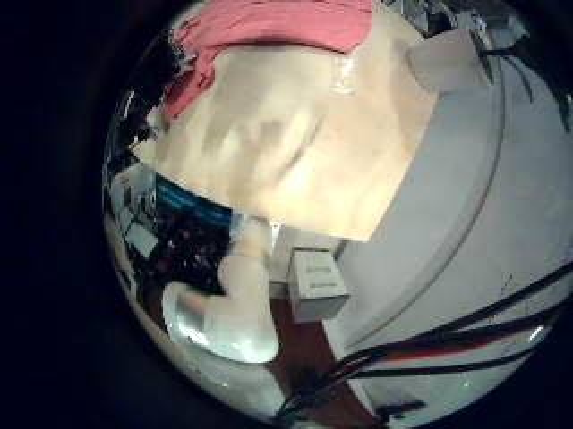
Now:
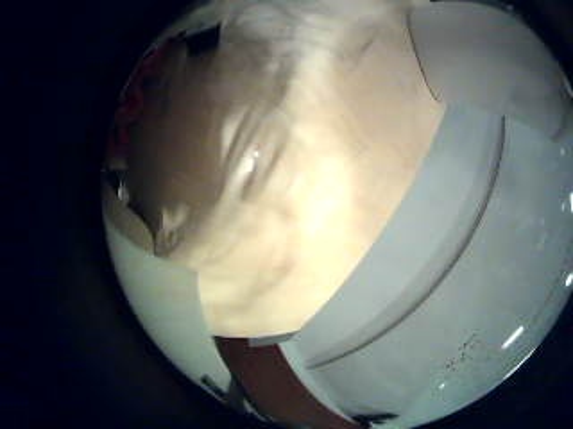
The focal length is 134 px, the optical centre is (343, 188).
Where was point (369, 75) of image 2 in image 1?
[398, 90]
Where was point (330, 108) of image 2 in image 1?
[389, 100]
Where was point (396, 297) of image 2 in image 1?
[438, 248]
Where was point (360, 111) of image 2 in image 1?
[397, 101]
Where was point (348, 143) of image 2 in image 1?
[395, 110]
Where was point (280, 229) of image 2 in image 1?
[378, 134]
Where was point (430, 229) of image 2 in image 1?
[458, 186]
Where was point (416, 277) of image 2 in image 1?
[452, 227]
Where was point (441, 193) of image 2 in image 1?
[462, 159]
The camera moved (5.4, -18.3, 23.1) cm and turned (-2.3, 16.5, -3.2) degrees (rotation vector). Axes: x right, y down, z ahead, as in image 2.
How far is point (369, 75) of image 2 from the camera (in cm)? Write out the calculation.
In image 1: (398, 90)
Lens distortion: too large to triangulate
Depth ≈ 8.7 cm
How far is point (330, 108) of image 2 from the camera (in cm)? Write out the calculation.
In image 1: (389, 100)
Lens distortion: too large to triangulate
Depth ≈ 8.3 cm
